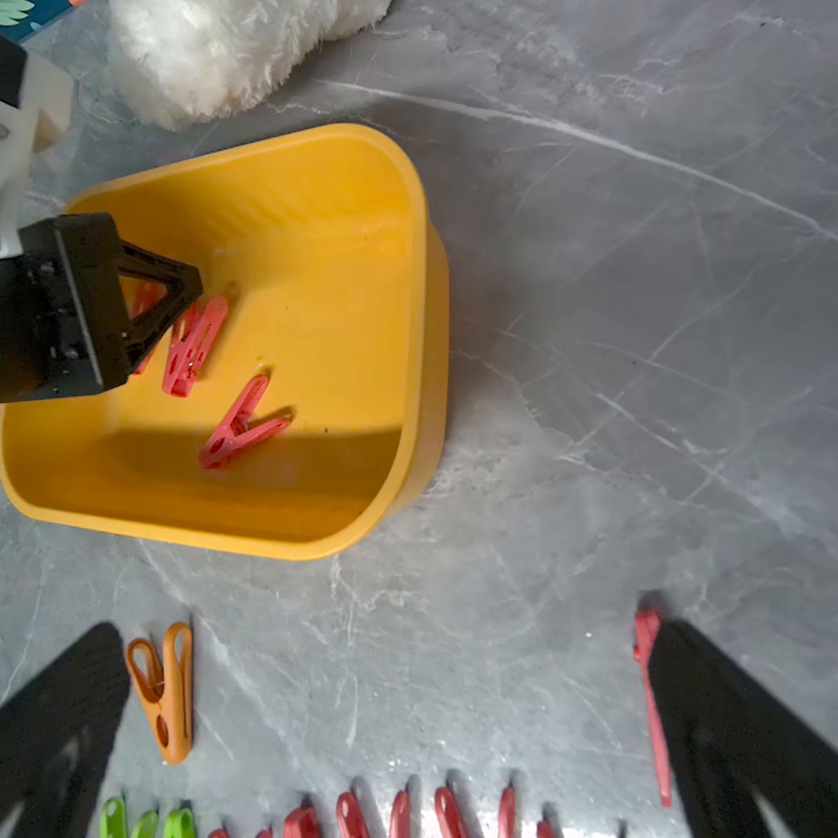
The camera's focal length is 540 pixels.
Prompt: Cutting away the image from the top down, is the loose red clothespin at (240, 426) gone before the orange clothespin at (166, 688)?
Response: yes

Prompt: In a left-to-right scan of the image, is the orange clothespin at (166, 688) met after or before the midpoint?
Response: before

